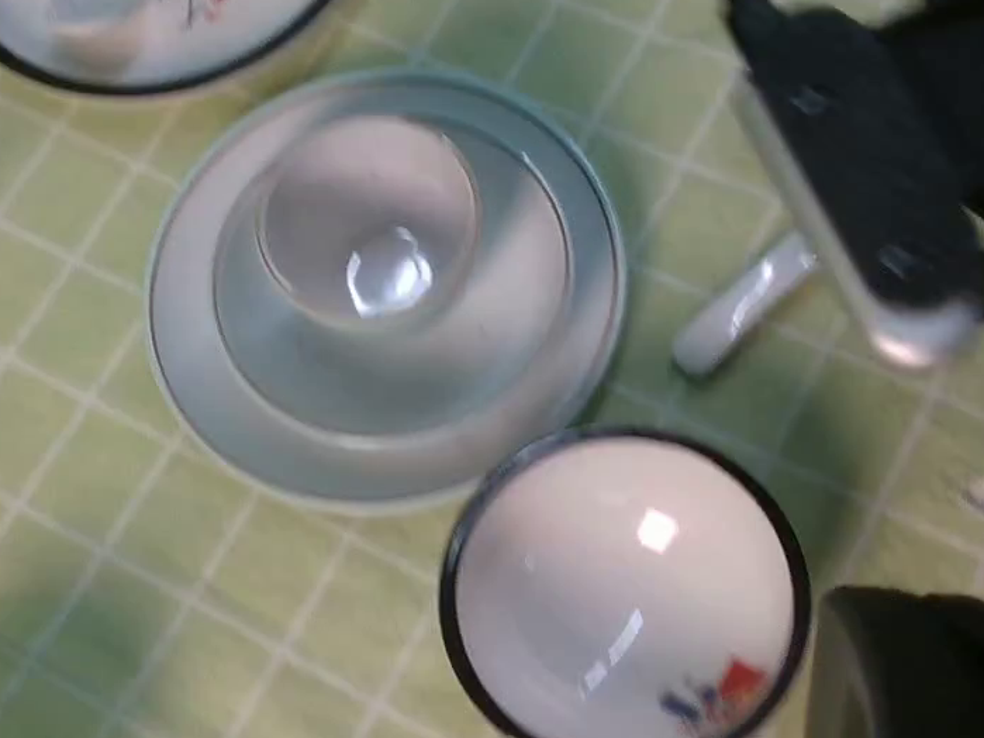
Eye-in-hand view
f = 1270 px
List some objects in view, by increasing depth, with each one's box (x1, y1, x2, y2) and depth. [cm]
- white bowl: [256, 115, 480, 328]; 43.0 cm
- white plate: [148, 72, 626, 511]; 45.7 cm
- white plate: [215, 124, 572, 446]; 46.7 cm

